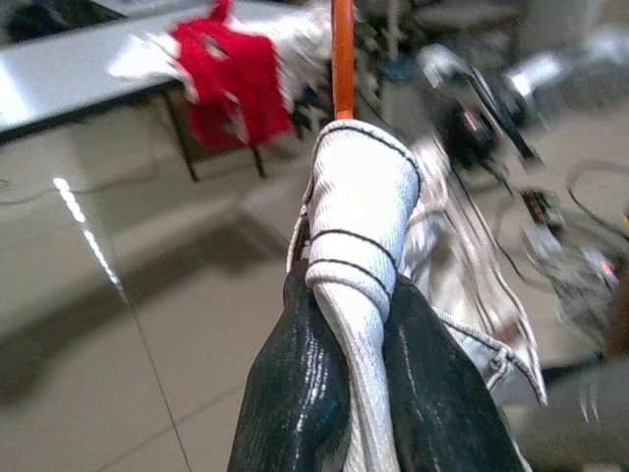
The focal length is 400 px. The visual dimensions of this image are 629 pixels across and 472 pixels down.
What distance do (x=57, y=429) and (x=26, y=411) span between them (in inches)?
4.05

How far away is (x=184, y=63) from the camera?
761 millimetres

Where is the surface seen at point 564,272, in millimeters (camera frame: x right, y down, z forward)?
(717, 106, 1157)

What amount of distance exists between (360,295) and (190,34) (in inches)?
37.01

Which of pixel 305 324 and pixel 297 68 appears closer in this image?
pixel 305 324

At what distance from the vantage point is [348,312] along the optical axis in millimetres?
65

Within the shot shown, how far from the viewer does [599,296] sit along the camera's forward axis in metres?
1.085

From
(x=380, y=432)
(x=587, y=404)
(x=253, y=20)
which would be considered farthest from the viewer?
(x=253, y=20)

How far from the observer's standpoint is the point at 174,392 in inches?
37.73

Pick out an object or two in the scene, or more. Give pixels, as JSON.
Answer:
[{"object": "white ribbed hem", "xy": [359, 206]}]

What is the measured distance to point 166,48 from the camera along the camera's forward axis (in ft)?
2.759

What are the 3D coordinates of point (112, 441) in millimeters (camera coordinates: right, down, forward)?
(-465, 460, 888)

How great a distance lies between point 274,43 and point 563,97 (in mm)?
657

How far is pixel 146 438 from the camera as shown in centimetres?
89.0

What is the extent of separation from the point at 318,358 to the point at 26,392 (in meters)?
1.217

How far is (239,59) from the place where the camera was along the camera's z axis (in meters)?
0.809

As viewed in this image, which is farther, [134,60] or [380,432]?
[134,60]

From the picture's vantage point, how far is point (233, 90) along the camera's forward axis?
2.679 feet
